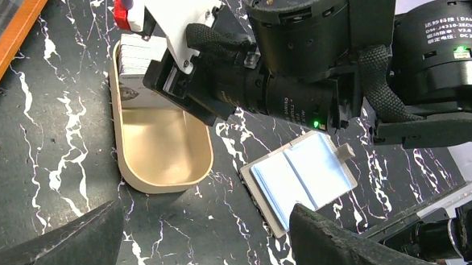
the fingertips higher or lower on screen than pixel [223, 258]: higher
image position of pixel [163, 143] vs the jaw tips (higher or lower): higher
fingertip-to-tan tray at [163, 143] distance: 24.7 centimetres
